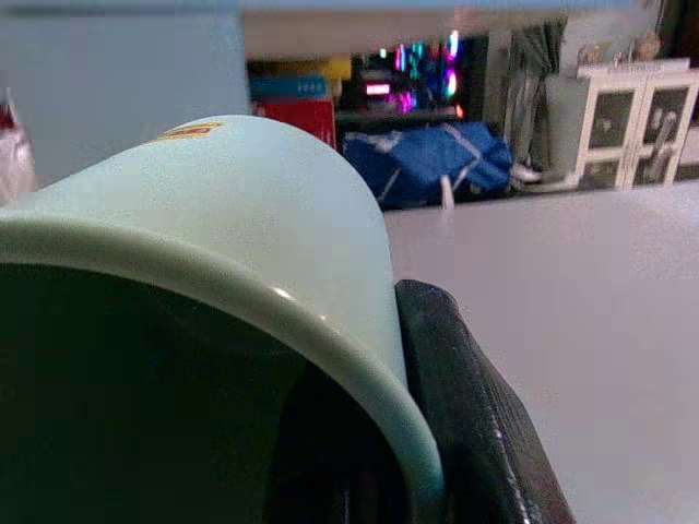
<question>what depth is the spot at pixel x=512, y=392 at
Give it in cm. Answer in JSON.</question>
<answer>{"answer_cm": 6.1}</answer>
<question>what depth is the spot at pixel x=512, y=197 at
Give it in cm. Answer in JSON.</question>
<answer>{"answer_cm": 93.1}</answer>
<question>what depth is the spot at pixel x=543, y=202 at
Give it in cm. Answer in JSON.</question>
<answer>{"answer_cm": 86.5}</answer>
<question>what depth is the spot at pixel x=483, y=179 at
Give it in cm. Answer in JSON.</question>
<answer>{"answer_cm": 93.6}</answer>
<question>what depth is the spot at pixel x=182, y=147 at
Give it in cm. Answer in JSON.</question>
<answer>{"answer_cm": 7.3}</answer>
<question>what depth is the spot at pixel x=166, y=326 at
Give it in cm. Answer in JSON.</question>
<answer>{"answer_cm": 11.8}</answer>
